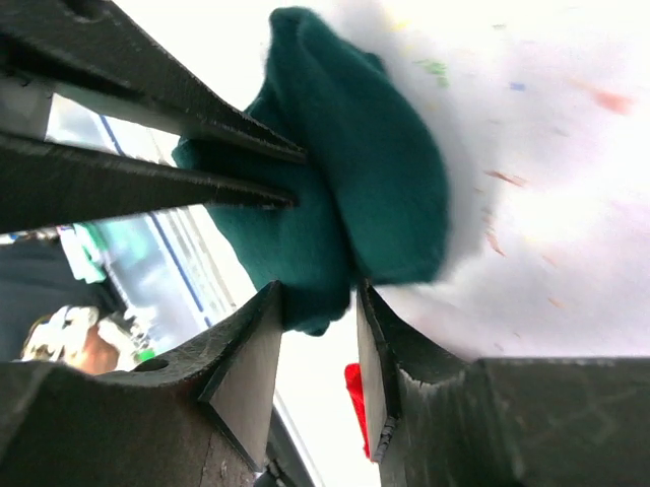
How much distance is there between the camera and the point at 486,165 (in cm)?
10.0

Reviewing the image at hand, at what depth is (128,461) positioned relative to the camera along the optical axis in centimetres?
4.7

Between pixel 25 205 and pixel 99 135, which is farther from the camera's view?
pixel 99 135

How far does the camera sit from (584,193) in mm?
86

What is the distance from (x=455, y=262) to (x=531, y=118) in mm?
48

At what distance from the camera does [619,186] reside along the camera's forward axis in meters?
0.081

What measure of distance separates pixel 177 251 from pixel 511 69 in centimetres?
30.2

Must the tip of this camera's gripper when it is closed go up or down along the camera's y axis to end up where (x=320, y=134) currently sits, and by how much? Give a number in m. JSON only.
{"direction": "up", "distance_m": 0.051}

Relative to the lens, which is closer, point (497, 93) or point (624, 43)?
point (624, 43)

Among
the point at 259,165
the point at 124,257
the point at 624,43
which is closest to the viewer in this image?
the point at 624,43

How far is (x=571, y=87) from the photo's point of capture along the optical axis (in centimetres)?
8.0

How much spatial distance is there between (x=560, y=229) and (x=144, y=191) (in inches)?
3.84

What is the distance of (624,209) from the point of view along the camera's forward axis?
0.269ft

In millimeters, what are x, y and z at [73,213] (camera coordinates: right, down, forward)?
(-52, -6, 80)

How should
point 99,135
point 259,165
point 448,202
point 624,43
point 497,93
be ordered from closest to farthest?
point 624,43
point 497,93
point 448,202
point 259,165
point 99,135

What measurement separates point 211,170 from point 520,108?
3.74 inches

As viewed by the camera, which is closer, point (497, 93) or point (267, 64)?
point (497, 93)

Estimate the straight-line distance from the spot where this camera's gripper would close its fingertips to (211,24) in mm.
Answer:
116

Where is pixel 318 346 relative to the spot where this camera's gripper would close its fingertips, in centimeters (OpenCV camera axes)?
(-0.3, 3.9, 7.0)

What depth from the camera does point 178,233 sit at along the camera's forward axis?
31.1 centimetres

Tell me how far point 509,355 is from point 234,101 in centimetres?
14.7

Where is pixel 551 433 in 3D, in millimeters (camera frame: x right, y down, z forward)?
(17, 15, 30)

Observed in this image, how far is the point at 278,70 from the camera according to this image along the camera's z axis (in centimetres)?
12.1

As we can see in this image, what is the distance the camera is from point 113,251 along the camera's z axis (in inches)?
24.21

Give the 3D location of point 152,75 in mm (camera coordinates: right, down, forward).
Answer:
(-40, -36, 87)

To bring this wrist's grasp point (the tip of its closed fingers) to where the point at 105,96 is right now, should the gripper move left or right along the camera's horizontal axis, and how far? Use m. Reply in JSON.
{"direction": "left", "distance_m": 0.047}

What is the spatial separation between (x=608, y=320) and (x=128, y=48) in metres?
0.124
